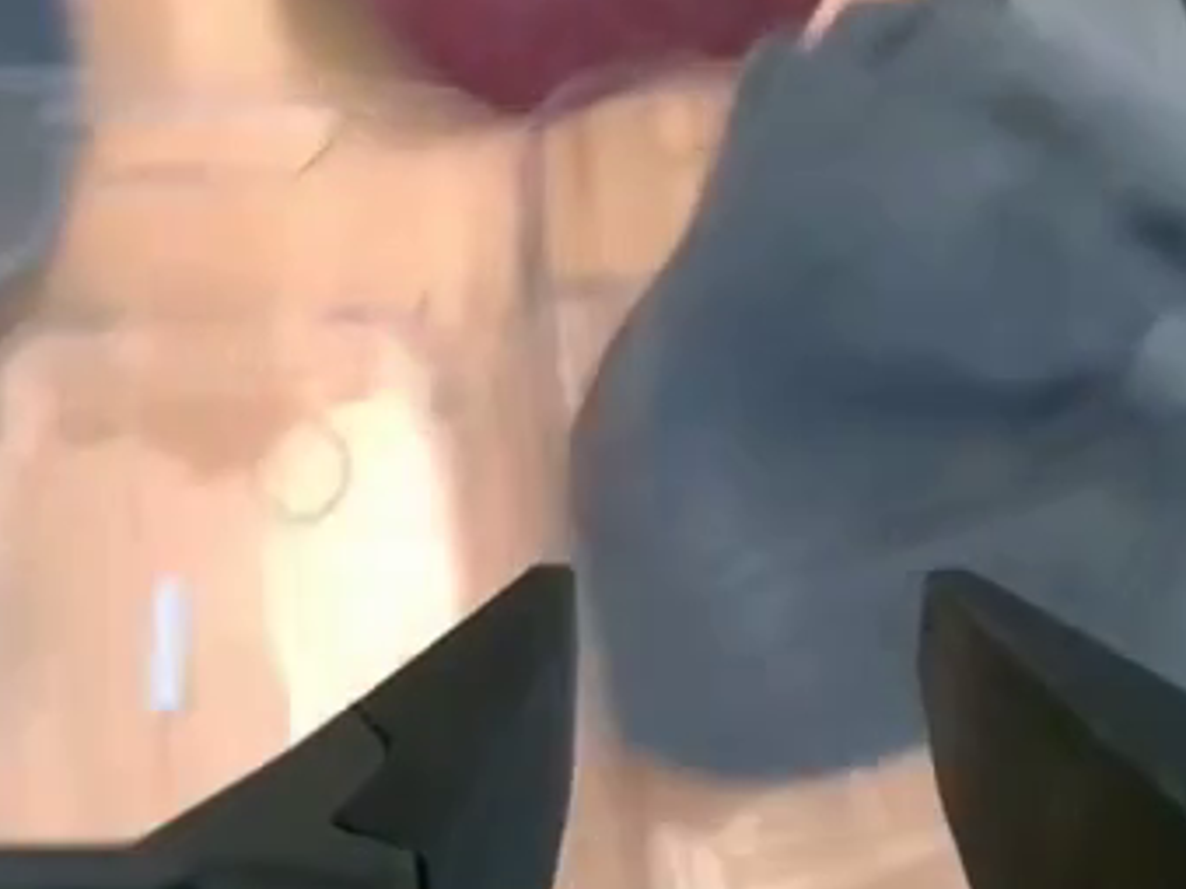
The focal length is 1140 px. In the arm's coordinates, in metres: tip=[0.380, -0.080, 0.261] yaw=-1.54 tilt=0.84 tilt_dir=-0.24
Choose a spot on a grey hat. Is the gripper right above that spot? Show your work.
Grey hat: at (939, 414)
Spot straight below the gripper: (435, 871)
Offset right in the image ≈ 0.087 m
Offset up in the image ≈ 0.086 m
Image right, in the arm's axes = (cos(yaw), sin(yaw)) = (cos(-1.54), sin(-1.54)) = (0.031, -1.000)
Image up, in the arm's axes = (-sin(yaw), cos(yaw)) = (1.000, 0.031)
Move = offset right × image right + offset up × image up = 0.087 × (0.031, -1.000) + 0.086 × (1.000, 0.031) = (0.089, -0.084) m
New position = tip + move = (0.380, -0.080) + (0.089, -0.084) = (0.469, -0.164) m
Distance to move = √(0.089² + (-0.084)²) = 0.122 m
Lined up (within 0.02 m)? 0.122 ≥ 0.02, so no
